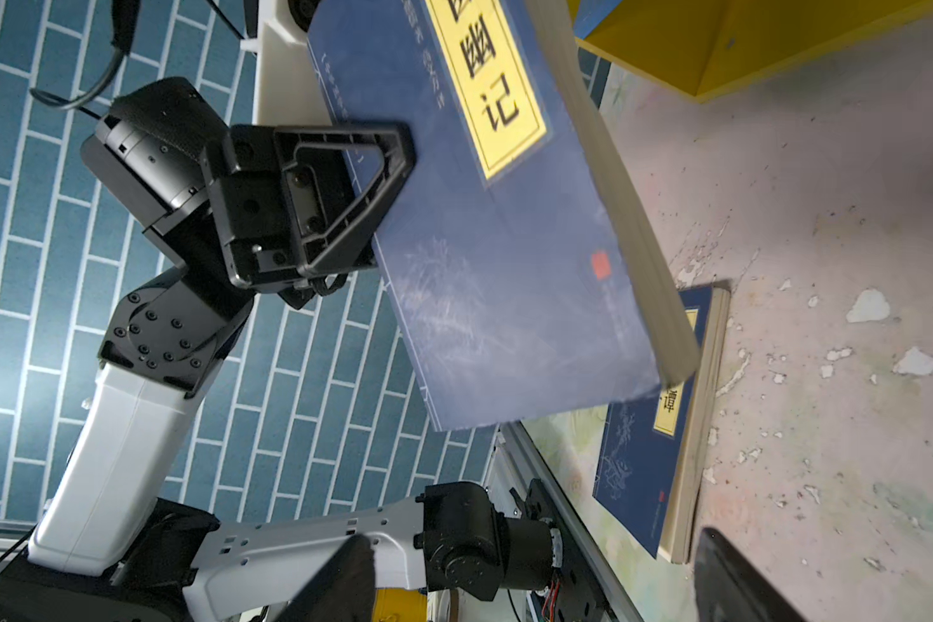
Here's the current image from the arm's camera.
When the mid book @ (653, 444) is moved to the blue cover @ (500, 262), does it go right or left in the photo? left
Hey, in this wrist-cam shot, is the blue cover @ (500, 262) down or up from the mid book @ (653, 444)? up
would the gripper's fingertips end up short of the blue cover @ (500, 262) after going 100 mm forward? Nope
